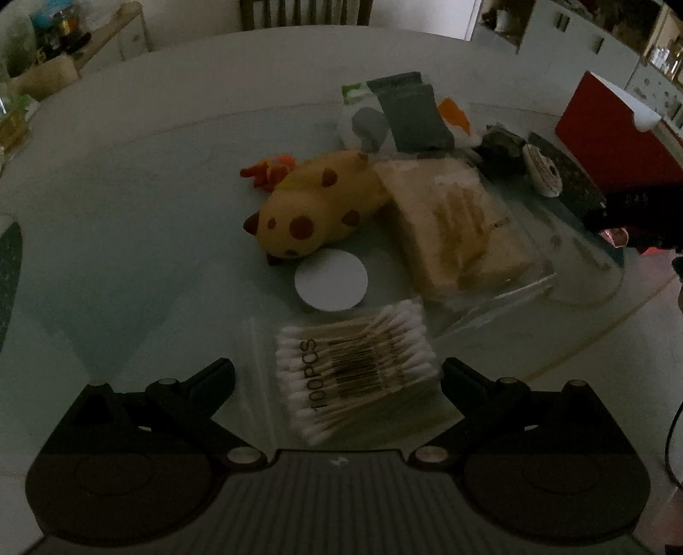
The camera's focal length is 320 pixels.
Prompt: So how far away from us is the spot at pixel (457,188) in this picture? Roughly is fine.
Response: 0.20 m

Prompt: How far into the scene is the spot at pixel (212,67), counting from the camera? Roughly is fine.
Response: 0.34 m

Prompt: is the spot at pixel (78,381) further away than 0.06 m from cam
Response: yes

Prompt: In terms of distance to the camera, which is greater: the spot at pixel (124,194) or the spot at pixel (253,95)?
Response: the spot at pixel (253,95)

